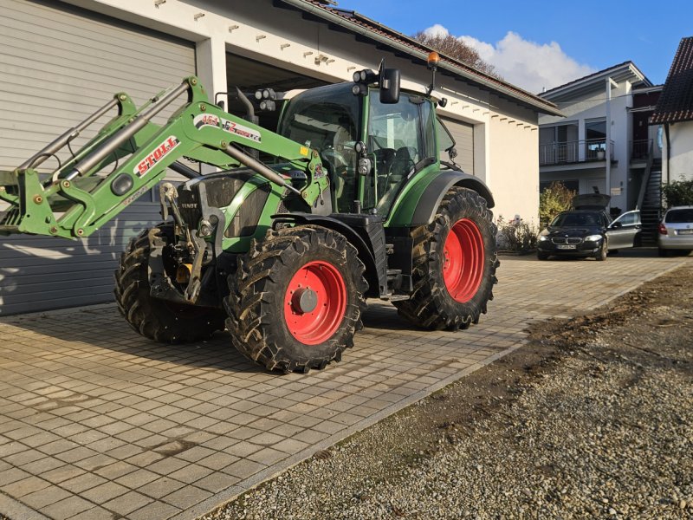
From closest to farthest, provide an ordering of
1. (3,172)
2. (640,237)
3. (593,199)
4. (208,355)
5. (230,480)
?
(230,480) → (3,172) → (208,355) → (640,237) → (593,199)

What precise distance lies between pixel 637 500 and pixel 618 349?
3.28 metres

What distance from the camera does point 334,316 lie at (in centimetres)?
543

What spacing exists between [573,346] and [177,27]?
7.29 metres

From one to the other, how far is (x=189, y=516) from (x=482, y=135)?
17.6 m

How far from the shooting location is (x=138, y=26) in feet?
30.3

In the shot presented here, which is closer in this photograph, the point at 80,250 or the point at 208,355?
the point at 208,355

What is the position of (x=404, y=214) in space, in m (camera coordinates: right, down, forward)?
(0.60, -0.48, 6.43)

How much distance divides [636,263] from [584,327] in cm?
973

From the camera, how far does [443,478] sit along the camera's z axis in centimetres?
323

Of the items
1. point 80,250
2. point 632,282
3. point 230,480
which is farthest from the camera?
point 632,282

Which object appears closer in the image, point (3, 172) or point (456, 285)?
point (3, 172)

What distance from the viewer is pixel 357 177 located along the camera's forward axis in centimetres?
623

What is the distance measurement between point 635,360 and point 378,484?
343 cm

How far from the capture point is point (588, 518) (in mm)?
2799

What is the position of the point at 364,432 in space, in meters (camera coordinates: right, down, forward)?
(0.11, 1.09, 3.87)

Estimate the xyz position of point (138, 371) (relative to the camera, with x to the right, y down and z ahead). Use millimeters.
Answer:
(-1834, 980, 5391)

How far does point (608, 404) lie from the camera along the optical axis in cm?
434

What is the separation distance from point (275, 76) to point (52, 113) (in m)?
5.71

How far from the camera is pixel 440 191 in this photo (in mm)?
6477

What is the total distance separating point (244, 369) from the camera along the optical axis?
17.5 feet

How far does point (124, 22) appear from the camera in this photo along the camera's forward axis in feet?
29.7
